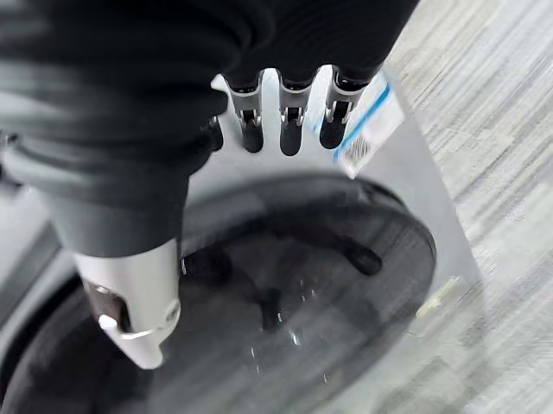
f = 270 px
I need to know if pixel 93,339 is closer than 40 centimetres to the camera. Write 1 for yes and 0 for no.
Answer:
1
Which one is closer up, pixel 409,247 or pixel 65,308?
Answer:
pixel 65,308
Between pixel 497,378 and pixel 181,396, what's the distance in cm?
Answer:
roughly 57.6 centimetres
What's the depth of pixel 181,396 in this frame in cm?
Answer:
roughly 25.3 centimetres
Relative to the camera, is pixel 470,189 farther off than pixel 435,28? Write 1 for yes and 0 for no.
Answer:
0
